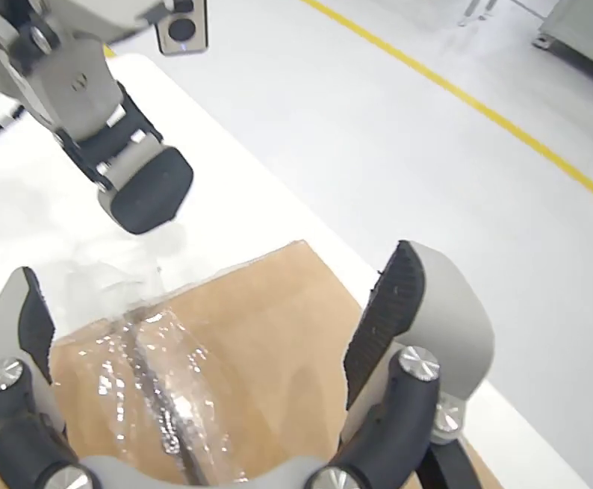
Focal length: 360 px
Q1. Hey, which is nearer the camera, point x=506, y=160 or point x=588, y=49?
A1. It's point x=506, y=160.

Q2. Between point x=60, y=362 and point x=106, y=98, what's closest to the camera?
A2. Point x=60, y=362 sits closer.

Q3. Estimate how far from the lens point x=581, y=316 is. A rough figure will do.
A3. I'd estimate 1.4 m.

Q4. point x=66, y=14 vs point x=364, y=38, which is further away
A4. I think point x=364, y=38.

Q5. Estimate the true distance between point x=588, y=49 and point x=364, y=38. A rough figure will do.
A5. Roughly 1.9 m.

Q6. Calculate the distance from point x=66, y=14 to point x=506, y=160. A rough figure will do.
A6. Straight line: 2.1 m.

